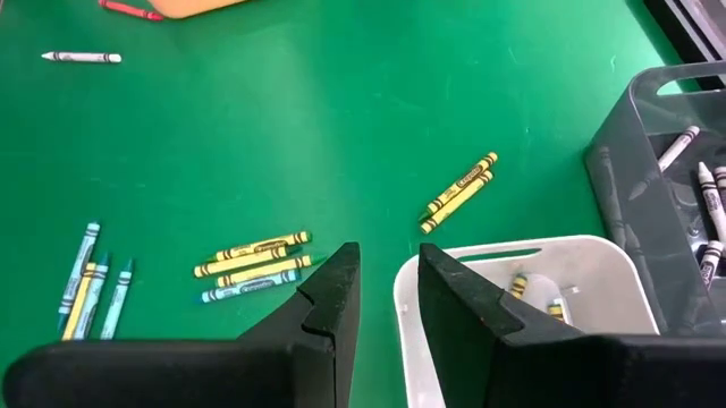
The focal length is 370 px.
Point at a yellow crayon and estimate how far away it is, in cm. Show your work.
Position in the image: (429, 224)
Endpoints: (422, 230), (490, 174)
Apparent span = √((490 − 422)² + (230 − 174)²) = 88 px
Actual span ≈ 7.7 cm
Distance from the camera = focal length × actual span / apparent span = 370 × 7.7 / 88 = 32.4 cm
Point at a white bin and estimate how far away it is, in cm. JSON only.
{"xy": [581, 261], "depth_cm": 23.2}
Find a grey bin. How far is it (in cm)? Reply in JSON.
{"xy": [659, 227], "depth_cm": 23.0}
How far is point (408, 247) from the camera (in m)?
0.30
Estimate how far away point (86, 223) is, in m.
0.33
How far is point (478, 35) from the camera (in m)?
0.38
